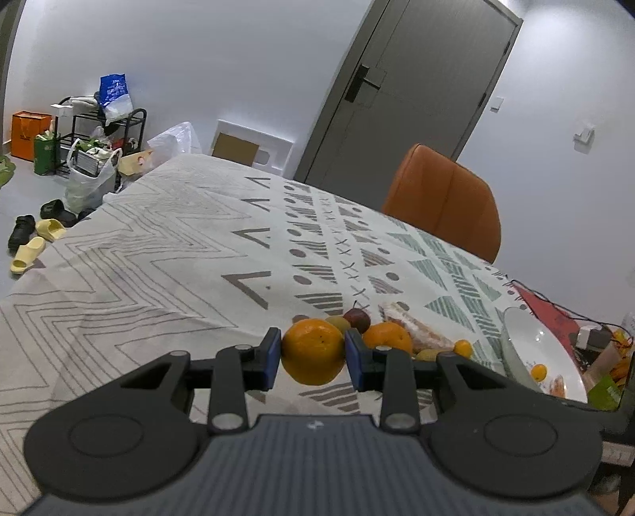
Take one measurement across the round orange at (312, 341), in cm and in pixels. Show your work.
Actual span ≈ 3.2 cm
Endpoints: (312, 318), (312, 385)
Span in pixels = 385 − 318 = 67 px
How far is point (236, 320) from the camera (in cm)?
20.7
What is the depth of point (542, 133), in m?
0.936
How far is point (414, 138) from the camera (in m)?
1.511
